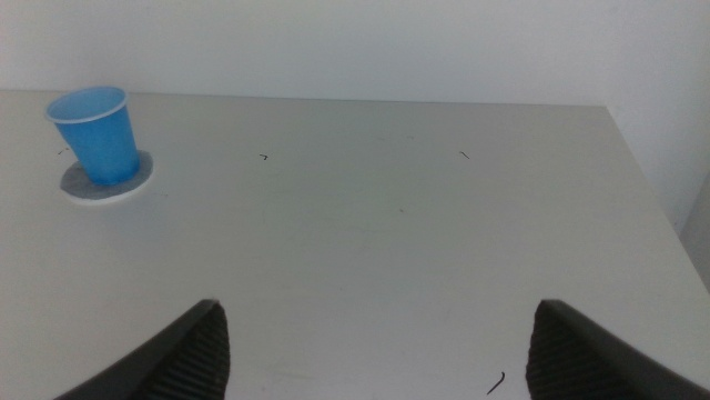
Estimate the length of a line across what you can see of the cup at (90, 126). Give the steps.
Actual span: about 8.9 cm
Endpoints: (83, 89), (101, 184)
Span in pixels = sqrt((101 - 83)^2 + (184 - 89)^2) = 97 px
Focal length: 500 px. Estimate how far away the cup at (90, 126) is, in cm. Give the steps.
Distance = focal length * actual span / span in pixels = 500 * 8.9 / 97 = 45.9 cm
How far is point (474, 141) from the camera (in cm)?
55.4
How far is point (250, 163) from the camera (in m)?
0.522
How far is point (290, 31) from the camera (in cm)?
59.4
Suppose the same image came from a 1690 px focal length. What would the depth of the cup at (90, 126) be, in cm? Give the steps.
Distance = focal length * actual span / span in pixels = 1690 * 8.9 / 97 = 155.1 cm
